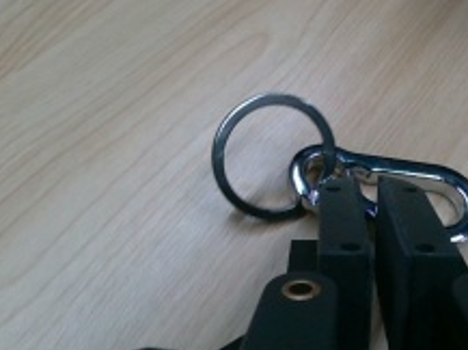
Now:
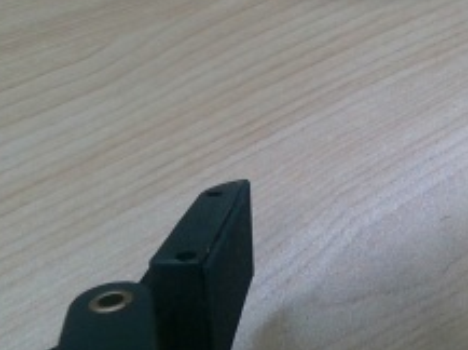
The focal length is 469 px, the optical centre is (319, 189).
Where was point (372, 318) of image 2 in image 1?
out of view
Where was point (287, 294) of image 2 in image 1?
out of view
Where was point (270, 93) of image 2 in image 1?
out of view
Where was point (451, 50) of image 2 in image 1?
out of view
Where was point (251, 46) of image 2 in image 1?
out of view
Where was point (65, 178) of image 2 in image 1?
out of view
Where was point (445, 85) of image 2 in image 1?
out of view
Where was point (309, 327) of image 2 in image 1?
out of view
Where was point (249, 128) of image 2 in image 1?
out of view
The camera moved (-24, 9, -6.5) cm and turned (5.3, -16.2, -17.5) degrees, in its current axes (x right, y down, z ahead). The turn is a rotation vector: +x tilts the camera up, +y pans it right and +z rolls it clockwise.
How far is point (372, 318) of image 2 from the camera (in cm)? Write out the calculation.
Same point in image 1: out of view, so can't triangulate
Depth ≈ 11.7 cm
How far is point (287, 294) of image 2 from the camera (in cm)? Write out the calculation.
Same point in image 1: out of view, so can't triangulate
Depth ≈ 12.2 cm
